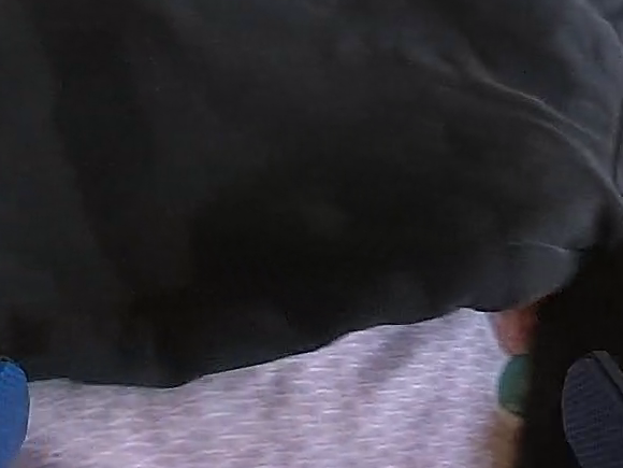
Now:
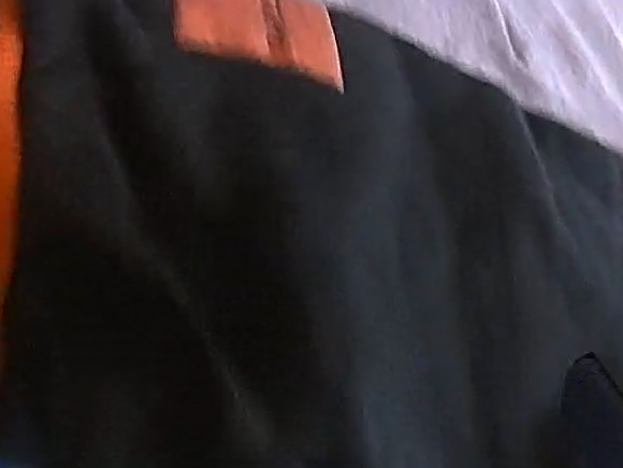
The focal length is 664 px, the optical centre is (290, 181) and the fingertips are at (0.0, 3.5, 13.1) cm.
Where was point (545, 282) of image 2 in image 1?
[177, 83]
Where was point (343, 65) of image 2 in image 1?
out of view
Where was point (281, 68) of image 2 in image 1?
out of view
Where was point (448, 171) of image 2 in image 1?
[44, 12]
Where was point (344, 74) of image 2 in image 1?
out of view
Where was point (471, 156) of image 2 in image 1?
out of view
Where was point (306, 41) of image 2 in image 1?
out of view
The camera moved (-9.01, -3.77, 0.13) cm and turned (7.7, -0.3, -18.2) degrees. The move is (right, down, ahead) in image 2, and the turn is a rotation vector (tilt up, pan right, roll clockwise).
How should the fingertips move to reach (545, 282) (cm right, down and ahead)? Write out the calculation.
Match in image 1: (177, 83)
Lens distortion: large, but it has little effect on this depth
Without the rotation = (177, 83) rotated by (-7.7, 0.3, 18.2) degrees = (204, 142)
Parallax in x = 204 - 545 = -341 px
Pixels from centre = 204 - 290 = -86 px
Depth = (focal length × move right - pixels from centre × move ahead) / parallax = (664 × (-9.01) - (-86) × 0.13) / (-341) = (-5982.64 - (-11.18)) / (-341) = -5971.46 / (-341) = 17.5 cm
Right of the camera ≈ 7.1 cm
Down from the camera ≈ 2.8 cm
From the fingertips = (right, down, depth) - fingertips = (7.1, 2.8, 17.5) - (0.0, 3.5, 13.1) = (7.1, -0.7, 4.4) cm
Between the fingers? no
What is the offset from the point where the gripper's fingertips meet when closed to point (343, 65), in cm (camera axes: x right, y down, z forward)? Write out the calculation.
Match in image 1: out of view, so can't triangulate
Depth ≈ 15.4 cm
Right of the camera = (x - centre x) × depth / focal length = (343 - 290) × 15.4 / 664 = 1.2 cm
Down from the camera = (y - centre y) × depth / focal length = (65 - 181) × 15.4 / 664 = -2.7 cm
From the fingertips = (right, down, depth) - fingertips = (1.2, -2.7, 15.4) - (0.0, 3.5, 13.1) = (1.2, -6.2, 2.3) cm
Between the fingers? no
